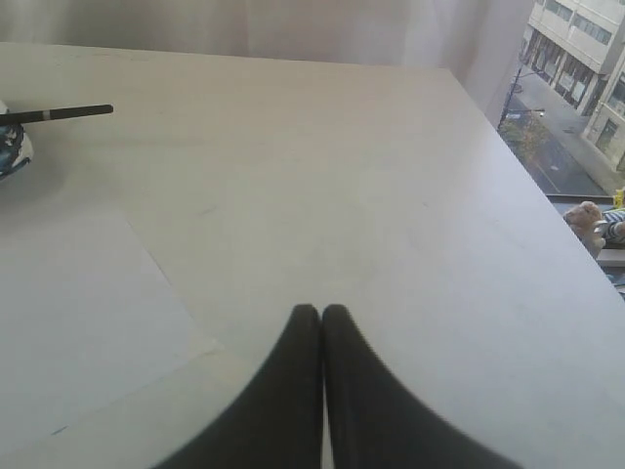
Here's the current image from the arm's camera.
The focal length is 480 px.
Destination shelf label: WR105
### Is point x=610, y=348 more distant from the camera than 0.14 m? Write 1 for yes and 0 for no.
1

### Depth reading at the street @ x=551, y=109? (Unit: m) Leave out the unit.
2.486

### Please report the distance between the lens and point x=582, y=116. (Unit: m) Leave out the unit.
2.448

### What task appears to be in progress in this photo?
Robotic tabletop manipulation

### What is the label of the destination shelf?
The destination shelf label is WR105.

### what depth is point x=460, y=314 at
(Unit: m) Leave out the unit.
0.328

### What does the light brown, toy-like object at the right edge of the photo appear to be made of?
It appears to be made of soft, plush fabric.

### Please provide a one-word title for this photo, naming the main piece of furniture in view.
Table

